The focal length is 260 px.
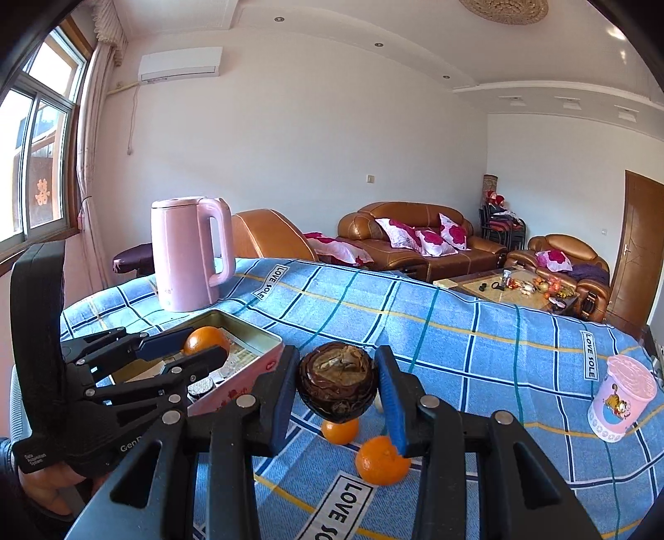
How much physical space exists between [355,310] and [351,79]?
9.472 feet

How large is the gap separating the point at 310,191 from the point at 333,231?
51.3cm

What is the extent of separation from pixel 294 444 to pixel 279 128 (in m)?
2.519

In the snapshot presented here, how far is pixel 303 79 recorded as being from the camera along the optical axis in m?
1.942

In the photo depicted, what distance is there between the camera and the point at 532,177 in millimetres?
2850

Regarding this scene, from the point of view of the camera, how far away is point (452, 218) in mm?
3038

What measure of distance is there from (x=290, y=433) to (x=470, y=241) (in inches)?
133.87

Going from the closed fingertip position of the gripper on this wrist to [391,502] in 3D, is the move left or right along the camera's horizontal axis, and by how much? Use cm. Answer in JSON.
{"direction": "right", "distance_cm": 4.6}

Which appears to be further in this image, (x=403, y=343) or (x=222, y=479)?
(x=403, y=343)

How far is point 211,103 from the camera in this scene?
166.5 centimetres

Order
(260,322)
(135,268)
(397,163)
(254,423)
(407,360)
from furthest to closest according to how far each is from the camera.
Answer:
(397,163) > (135,268) > (260,322) > (407,360) > (254,423)

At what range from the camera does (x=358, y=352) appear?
109 millimetres

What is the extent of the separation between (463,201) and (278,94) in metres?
3.047

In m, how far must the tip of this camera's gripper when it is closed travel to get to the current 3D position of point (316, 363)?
0.025

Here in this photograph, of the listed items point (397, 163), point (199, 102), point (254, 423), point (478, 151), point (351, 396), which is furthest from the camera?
point (478, 151)

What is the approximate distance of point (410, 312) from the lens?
39.9 cm

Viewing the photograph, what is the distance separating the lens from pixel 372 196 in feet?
9.069

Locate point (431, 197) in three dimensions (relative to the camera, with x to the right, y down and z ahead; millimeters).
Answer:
(1313, -1199, 3153)

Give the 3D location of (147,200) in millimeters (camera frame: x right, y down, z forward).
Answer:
(-1649, -759, 1708)

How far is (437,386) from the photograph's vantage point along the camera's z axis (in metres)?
0.284

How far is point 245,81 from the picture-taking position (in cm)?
171.2

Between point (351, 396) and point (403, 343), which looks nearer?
point (351, 396)

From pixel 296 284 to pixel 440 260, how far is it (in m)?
2.101

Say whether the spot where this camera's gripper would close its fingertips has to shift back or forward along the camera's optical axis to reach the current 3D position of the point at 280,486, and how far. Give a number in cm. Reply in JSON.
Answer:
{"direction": "forward", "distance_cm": 3.2}

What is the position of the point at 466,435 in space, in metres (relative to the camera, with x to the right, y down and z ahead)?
(0.040, 0.045, 0.060)

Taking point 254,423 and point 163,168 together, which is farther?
point 163,168

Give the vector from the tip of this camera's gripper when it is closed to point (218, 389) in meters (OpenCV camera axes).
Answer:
(-0.112, 0.062, 0.083)
